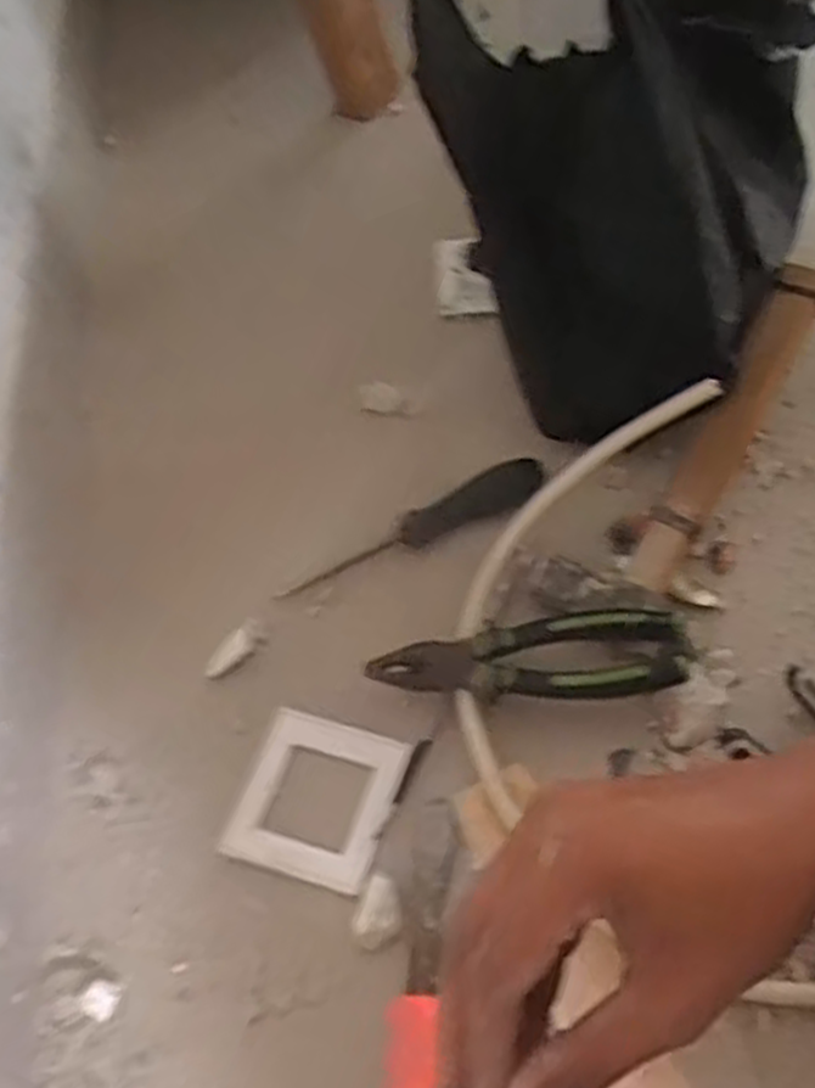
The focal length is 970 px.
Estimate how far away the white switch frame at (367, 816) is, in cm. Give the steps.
Edge pixels: (342, 723), (288, 877)
Real size ≈ 9.7 cm
Apparent size = √((342 - 288)² + (877 - 723)²) = 163 px
Distance = focal length · real size / apparent size = 970 · 9.7 / 163 = 57.7 cm
